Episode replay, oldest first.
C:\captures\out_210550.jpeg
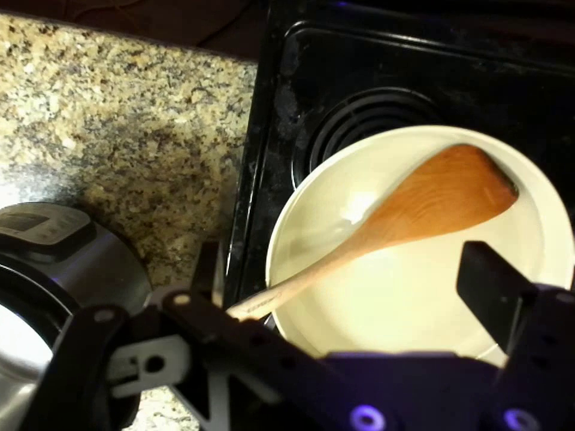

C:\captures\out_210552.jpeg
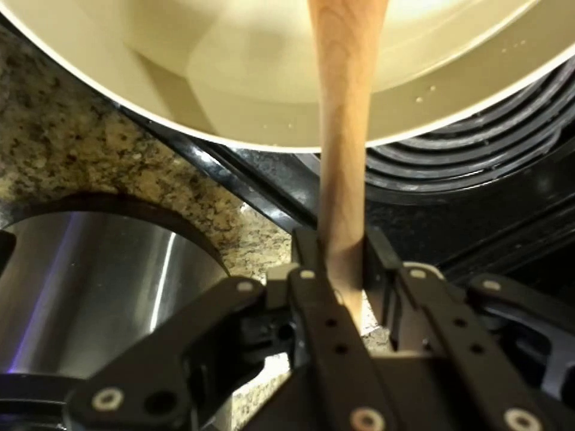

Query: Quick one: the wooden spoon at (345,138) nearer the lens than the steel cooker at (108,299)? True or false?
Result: true
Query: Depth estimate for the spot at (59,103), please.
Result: 12.5 in
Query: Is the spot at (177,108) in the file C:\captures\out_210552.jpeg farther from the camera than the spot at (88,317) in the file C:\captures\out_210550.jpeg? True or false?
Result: true
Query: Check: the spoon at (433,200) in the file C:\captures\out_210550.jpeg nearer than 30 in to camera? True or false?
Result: true
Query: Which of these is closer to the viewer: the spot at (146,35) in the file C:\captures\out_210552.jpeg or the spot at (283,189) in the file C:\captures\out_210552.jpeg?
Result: the spot at (146,35) in the file C:\captures\out_210552.jpeg
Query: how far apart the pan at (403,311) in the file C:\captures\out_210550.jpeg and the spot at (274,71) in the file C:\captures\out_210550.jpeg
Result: 11.4 in
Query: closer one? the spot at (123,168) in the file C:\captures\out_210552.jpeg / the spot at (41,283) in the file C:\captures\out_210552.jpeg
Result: the spot at (41,283) in the file C:\captures\out_210552.jpeg
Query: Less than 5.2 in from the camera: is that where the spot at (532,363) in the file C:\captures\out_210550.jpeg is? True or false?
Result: true
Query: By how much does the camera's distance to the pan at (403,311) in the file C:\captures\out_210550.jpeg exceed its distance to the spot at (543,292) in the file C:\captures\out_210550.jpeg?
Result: 14.5 in
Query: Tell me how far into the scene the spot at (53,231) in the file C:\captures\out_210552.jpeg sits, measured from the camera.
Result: 12.6 in
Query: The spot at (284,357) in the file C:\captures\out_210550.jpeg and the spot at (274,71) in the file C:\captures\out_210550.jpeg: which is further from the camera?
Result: the spot at (274,71) in the file C:\captures\out_210550.jpeg
